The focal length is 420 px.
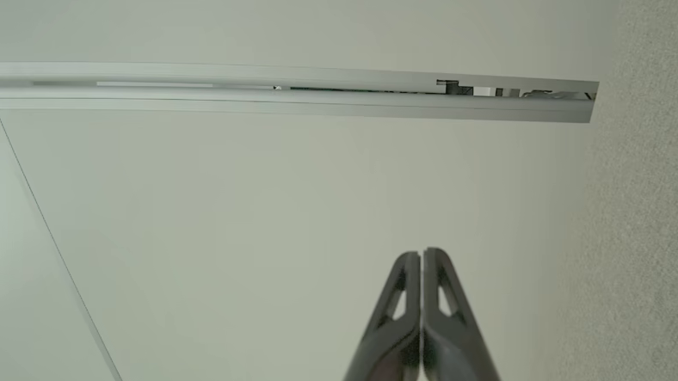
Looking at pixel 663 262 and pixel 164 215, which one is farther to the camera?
pixel 164 215

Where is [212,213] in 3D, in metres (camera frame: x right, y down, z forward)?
(-0.222, 0.043, 0.817)

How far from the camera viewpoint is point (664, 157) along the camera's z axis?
0.228 meters

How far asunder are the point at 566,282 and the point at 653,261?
163mm

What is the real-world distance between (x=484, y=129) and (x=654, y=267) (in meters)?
0.469

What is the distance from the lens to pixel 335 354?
898 mm

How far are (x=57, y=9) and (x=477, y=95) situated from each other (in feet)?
2.175

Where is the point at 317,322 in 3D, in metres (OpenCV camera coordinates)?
(-0.042, 0.267, 0.872)

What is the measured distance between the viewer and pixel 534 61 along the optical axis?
0.617 meters

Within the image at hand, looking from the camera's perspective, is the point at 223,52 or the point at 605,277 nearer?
the point at 605,277

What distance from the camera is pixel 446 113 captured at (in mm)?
673

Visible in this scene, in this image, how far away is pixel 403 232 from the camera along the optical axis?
2.502ft

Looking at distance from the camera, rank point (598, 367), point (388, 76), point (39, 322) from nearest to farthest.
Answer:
point (598, 367), point (388, 76), point (39, 322)

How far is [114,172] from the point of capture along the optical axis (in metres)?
0.820

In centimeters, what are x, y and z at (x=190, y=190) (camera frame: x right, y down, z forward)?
(-25.3, 0.1, 80.7)

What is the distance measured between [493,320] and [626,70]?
612 millimetres

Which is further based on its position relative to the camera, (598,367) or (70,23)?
(70,23)

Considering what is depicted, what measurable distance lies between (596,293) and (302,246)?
0.574m

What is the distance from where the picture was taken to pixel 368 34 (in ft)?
2.172

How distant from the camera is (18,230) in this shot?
90.6 centimetres

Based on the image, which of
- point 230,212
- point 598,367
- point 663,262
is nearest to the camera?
point 663,262

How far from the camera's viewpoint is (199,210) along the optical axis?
0.819 meters

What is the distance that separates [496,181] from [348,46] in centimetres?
31.9
